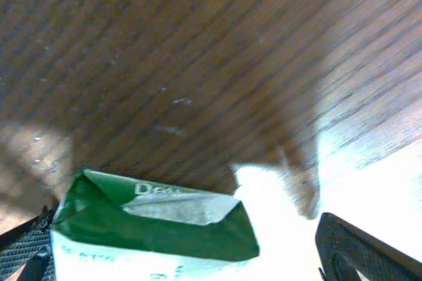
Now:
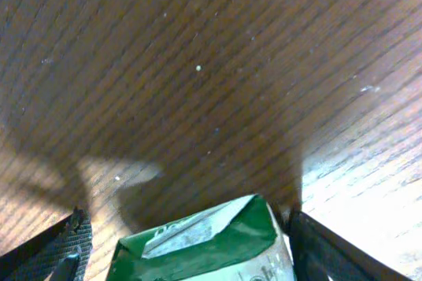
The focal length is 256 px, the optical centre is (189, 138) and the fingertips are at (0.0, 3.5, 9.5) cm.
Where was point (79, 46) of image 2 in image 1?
out of view
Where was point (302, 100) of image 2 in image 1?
[117, 111]
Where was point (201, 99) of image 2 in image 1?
[12, 108]
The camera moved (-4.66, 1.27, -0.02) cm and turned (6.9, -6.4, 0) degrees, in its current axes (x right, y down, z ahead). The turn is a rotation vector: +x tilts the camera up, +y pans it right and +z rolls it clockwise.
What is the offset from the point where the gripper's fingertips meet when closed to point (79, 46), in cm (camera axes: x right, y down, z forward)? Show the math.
Same point in image 1: out of view, so can't triangulate
Depth by eye ≈ 7.5 cm
Right of the camera = (x − centre x) × depth ÷ focal length = (79 − 189) × 7.5 ÷ 256 = -3.2 cm
Down from the camera = (y − centre y) × depth ÷ focal length = (46 − 138) × 7.5 ÷ 256 = -2.7 cm
From the fingertips = (right, down, depth) − fingertips = (-3.2, -2.7, 7.5) − (0.0, 3.5, 9.5) = (-3.2, -6.2, -2.0) cm
Would closing now pinch that exact spot? no
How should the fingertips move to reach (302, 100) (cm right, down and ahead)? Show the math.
Same point in image 1: (117, 111)
Lens distortion: small
Without the rotation = (117, 111) rotated by (-6.9, 6.4, 0) degrees = (147, 142)
Parallax in x = 147 − 302 = -155 px
Pixels from centre = 147 − 189 = -42 px
Depth = (focal length × move right − pixels from centre × move ahead) ÷ parallax = (256 × (-4.66) − (-42) × (-0.02)) ÷ (-155) = (-1192.96 − 0.84) ÷ (-155) = -1193.8 ÷ (-155) = 7.7 cm
Right of the camera = (x − centre x) × depth ÷ focal length = (302 − 189) × 7.7 ÷ 256 = 3.4 cm
Down from the camera = (y − centre y) × depth ÷ focal length = (100 − 138) × 7.7 ÷ 256 = -1.1 cm
From the fingertips = (right, down, depth) − fingertips = (3.4, -1.1, 7.7) − (0.0, 3.5, 9.5) = (3.4, -4.6, -1.8) cm
Would closing now pinch that exact spot? no
